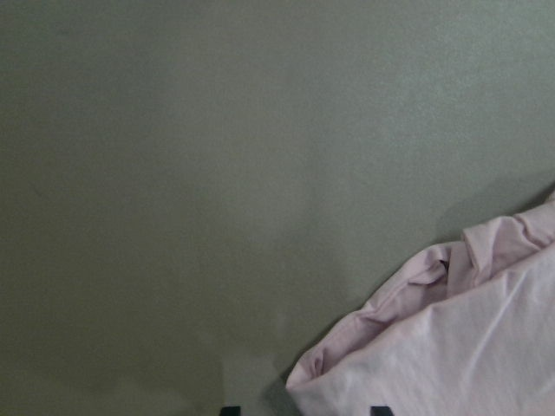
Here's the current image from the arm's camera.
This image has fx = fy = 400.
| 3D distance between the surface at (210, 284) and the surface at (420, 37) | 6.0 inches |
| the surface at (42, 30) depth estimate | 6.5 inches |
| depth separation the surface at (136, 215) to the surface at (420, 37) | 1.1 inches |
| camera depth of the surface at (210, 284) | 6.6 inches |
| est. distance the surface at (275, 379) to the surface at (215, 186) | 3.3 inches |
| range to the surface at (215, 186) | 6.8 inches |
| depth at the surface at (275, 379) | 6.7 inches |
